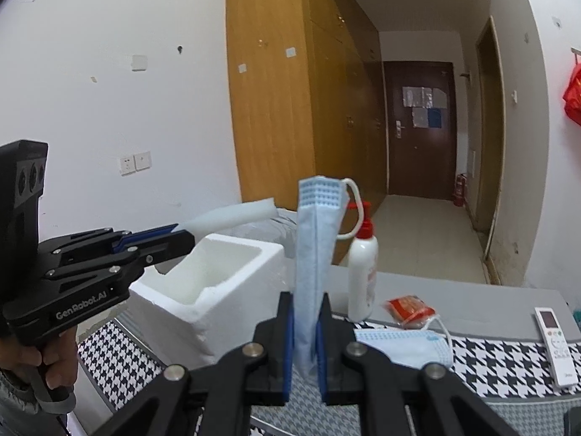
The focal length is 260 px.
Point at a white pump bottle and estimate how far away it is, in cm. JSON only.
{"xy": [363, 270], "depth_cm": 37.6}
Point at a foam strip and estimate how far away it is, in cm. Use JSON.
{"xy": [236, 214], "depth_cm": 18.5}
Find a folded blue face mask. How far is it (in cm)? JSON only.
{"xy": [315, 249], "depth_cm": 10.3}
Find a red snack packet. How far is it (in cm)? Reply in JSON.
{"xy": [410, 308], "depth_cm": 39.6}
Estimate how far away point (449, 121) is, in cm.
296.9
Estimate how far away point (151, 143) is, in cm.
110.3
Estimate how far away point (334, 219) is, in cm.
10.6
